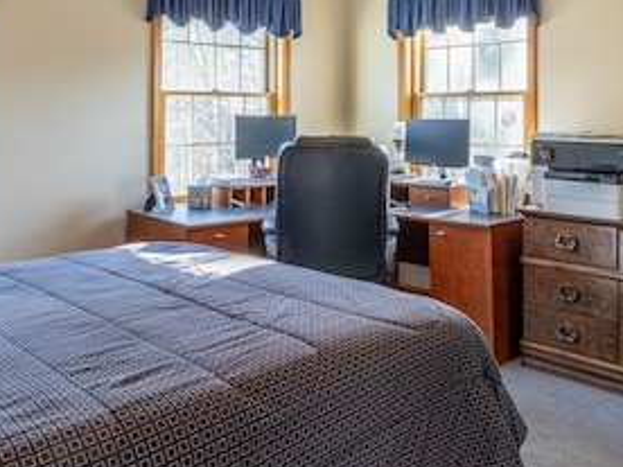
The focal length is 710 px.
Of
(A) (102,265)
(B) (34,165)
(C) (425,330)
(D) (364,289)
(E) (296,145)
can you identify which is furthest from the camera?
(B) (34,165)

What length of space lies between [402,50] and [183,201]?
181 cm

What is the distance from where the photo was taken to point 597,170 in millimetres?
3291

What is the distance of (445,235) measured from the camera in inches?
151

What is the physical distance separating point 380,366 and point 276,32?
3546mm

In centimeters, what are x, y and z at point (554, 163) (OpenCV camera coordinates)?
(122, -35, 345)

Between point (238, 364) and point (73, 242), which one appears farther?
point (73, 242)

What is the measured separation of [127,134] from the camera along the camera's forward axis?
14.2 ft

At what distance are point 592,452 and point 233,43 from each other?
333 cm

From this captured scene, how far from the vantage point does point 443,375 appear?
1.82 m

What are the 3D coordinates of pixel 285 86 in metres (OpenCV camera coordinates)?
(-0.17, -1.05, 4.98)

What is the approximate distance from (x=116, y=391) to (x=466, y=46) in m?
3.70

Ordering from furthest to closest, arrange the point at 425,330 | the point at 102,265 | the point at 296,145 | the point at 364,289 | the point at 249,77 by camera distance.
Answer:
1. the point at 249,77
2. the point at 296,145
3. the point at 102,265
4. the point at 364,289
5. the point at 425,330

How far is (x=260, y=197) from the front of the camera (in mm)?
4491

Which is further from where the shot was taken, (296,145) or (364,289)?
(296,145)

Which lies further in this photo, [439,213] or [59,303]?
[439,213]

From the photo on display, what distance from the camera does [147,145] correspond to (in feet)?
14.5

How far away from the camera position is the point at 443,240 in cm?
386

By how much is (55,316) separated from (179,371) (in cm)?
58

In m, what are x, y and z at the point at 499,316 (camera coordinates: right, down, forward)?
(1.00, 0.43, 3.74)

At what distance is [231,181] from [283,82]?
3.37ft

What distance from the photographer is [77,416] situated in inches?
54.4

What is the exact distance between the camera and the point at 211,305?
2.06 metres
